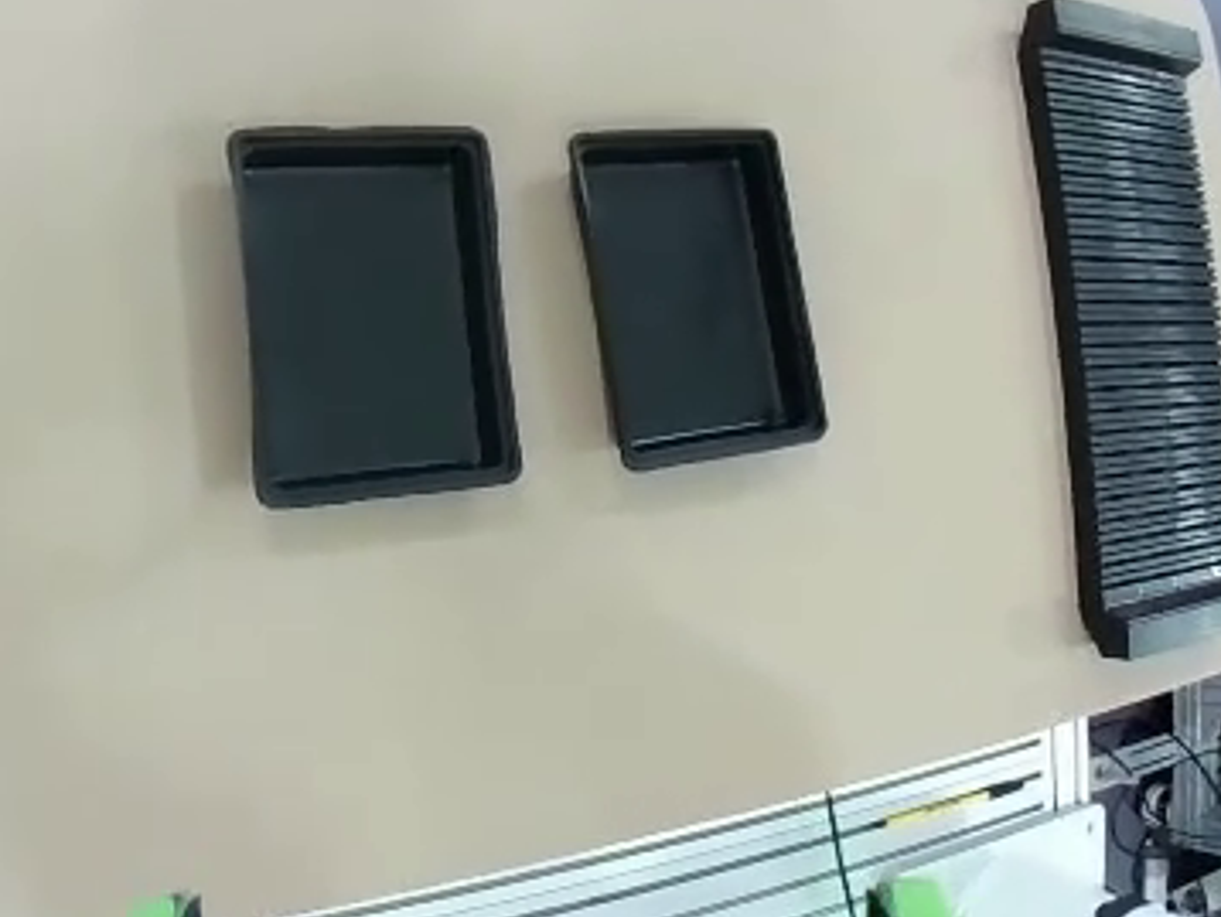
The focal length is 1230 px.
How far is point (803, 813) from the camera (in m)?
0.90
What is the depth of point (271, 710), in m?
0.62
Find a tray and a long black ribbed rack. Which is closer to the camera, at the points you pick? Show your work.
Tray: pixel (707, 342), depth ≈ 71.2 cm
Long black ribbed rack: pixel (1099, 69), depth ≈ 81.5 cm
Comparison: 71.2 < 81.5
Closer: tray
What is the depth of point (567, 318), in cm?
68.0
